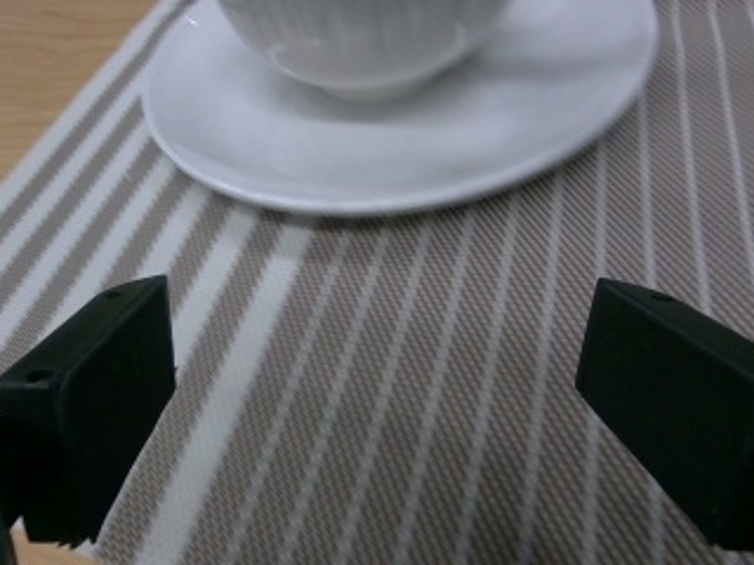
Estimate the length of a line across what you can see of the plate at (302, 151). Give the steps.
Physical size: about 17.3 cm
Edge pixels: (144, 108), (625, 108)
Size in the image = 625 - 144 = 481 px
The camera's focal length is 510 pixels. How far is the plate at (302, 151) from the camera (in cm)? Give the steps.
Distance = focal length * physical size / size in the image = 510 * 17.3 / 481 = 18.3 cm
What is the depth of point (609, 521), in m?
0.112
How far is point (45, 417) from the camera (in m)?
0.063
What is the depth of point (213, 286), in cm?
17.0
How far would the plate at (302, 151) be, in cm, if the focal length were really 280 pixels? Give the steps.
Distance = focal length * physical size / size in the image = 280 * 17.3 / 481 = 10.1 cm
